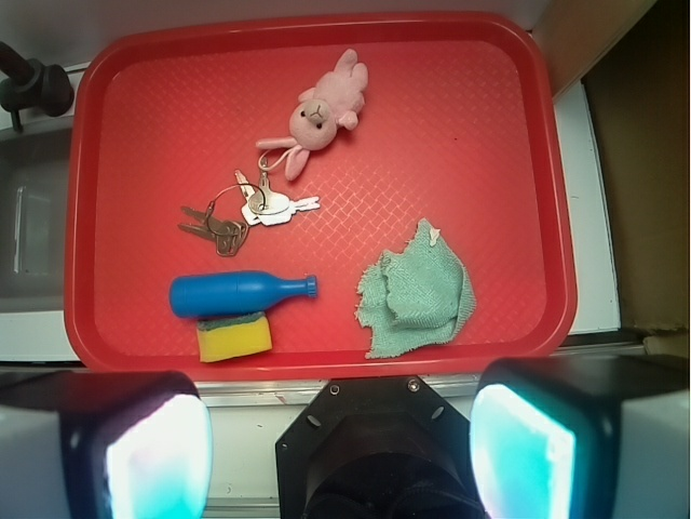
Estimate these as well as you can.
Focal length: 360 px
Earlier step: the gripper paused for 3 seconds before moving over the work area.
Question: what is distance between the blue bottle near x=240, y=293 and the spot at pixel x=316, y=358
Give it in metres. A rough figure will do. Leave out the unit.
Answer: 0.08

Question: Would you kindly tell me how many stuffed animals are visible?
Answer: There is one stuffed animal visible.

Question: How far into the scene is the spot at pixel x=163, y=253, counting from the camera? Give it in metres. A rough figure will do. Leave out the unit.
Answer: 0.31

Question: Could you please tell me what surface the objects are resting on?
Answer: A red plastic tray.

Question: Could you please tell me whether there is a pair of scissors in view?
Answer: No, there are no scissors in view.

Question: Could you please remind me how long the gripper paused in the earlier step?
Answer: 3 seconds.

